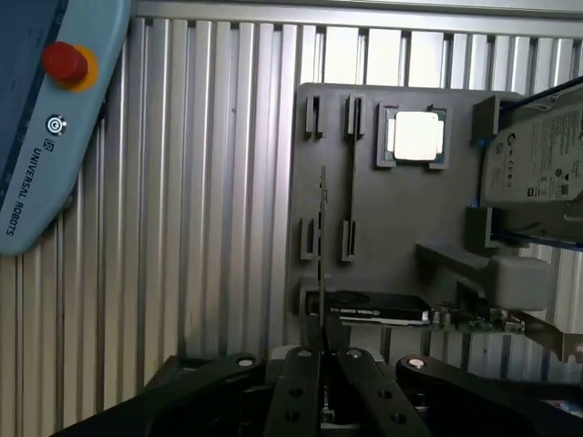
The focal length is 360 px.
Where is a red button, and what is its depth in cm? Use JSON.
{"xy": [64, 61], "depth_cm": 27.1}
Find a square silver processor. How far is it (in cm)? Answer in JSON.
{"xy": [415, 132], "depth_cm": 31.4}
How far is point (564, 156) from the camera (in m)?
0.229
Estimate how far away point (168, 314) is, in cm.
34.4
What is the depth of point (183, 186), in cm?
34.1
